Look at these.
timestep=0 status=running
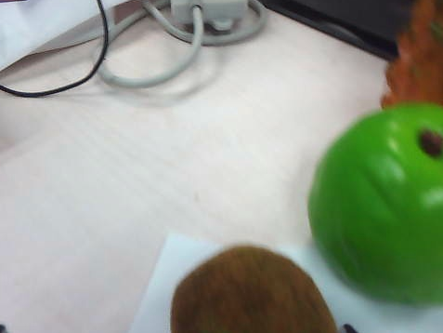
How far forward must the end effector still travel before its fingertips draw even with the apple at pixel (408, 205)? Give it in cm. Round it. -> Approx. 6 centimeters.
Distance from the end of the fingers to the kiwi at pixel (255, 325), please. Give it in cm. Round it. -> 4 centimeters from the fingertips.
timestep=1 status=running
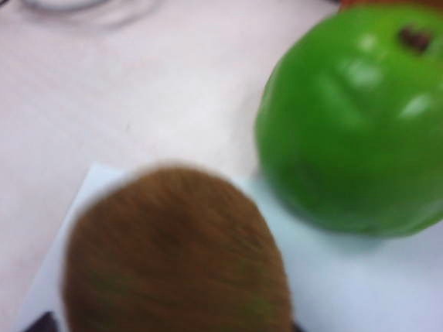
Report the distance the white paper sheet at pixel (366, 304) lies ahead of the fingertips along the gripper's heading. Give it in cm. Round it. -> About 2 centimeters, forward only.
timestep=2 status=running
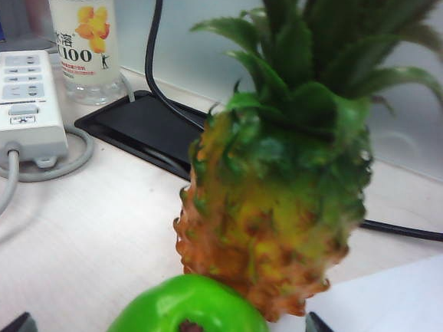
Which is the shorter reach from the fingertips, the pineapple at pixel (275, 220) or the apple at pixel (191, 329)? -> That's the apple.
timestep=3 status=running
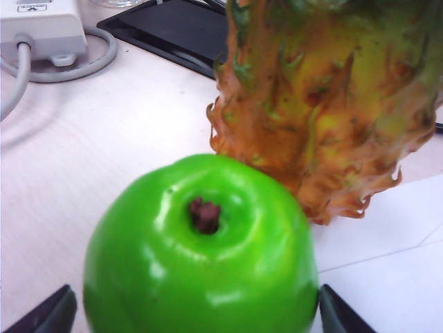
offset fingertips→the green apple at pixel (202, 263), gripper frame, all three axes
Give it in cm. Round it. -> Approximately 0 centimeters to the right, 2 centimeters up and 1 centimeter back.
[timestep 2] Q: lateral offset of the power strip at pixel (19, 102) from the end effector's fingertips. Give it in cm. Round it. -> Maybe 15 centimeters to the left.
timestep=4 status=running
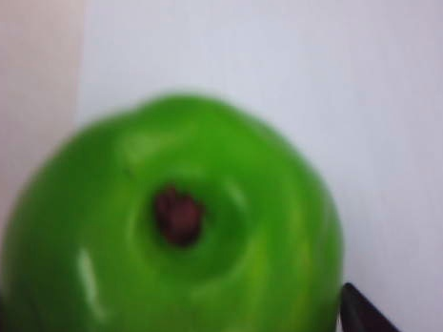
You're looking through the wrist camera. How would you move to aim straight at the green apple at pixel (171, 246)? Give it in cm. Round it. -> 0 centimeters to the right and 2 centimeters up.
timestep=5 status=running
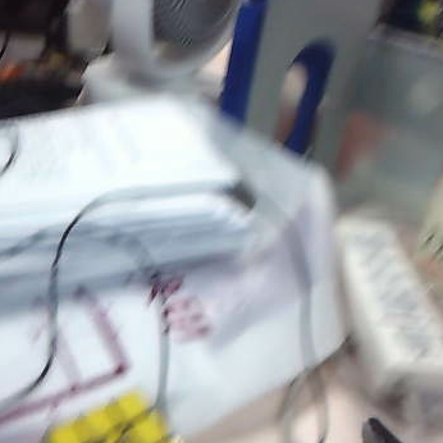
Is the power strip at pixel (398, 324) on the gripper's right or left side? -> Right, that's it.
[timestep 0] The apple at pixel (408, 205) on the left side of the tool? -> no
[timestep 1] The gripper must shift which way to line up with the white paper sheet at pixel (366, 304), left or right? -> The answer is right.
